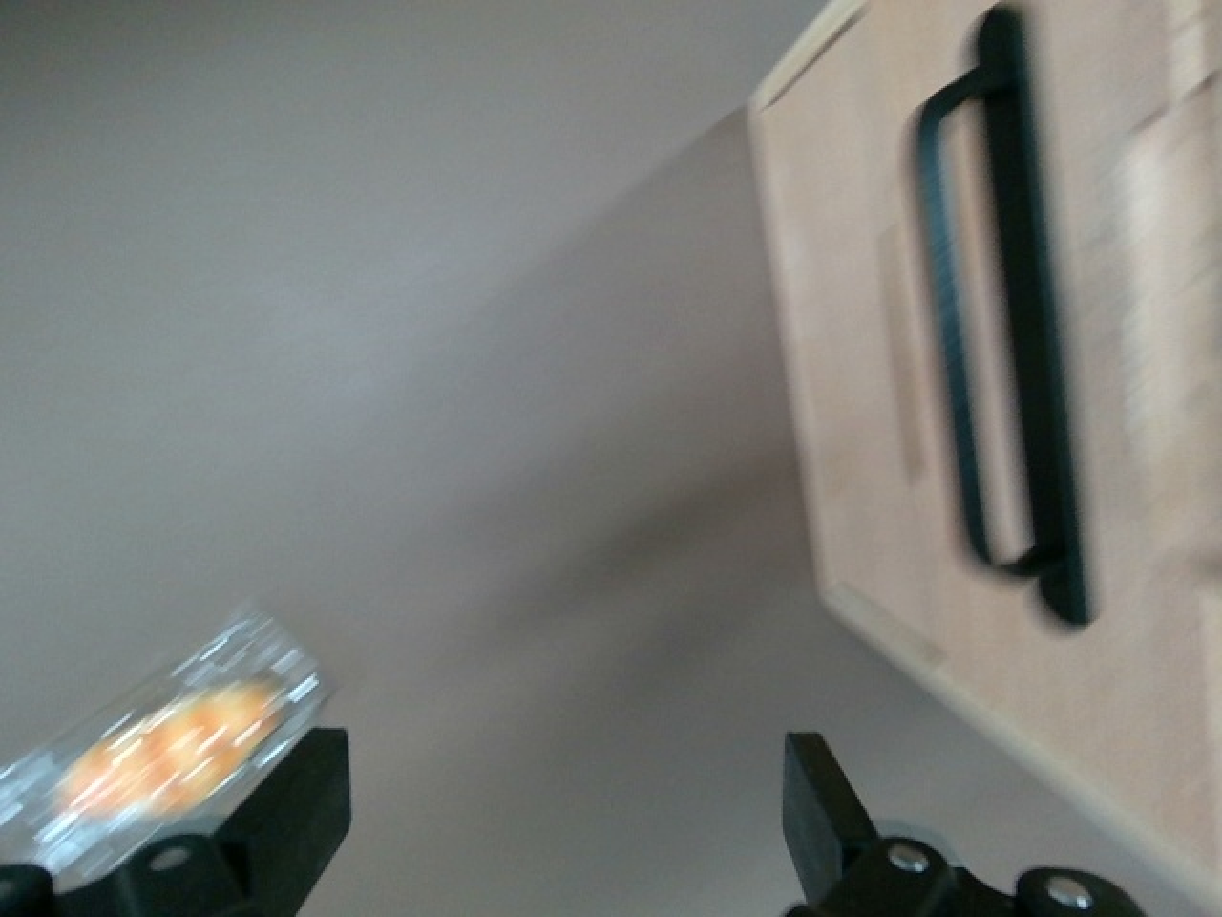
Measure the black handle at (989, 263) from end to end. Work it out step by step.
Actual size ≈ 17.6 cm
Edge pixels: (967, 73), (1026, 578)
Size in pixels = √((1026 − 967)² + (578 − 73)²) = 508 px
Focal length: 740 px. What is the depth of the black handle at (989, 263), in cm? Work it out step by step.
Depth = focal length × actual size / size in pixels = 740 × 17.6 / 508 = 25.6 cm
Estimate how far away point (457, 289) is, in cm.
45.4
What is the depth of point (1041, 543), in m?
0.258
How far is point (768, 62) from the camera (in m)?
0.459
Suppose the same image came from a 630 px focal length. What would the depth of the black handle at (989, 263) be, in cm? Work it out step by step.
Depth = focal length × actual size / size in pixels = 630 × 17.6 / 508 = 21.8 cm
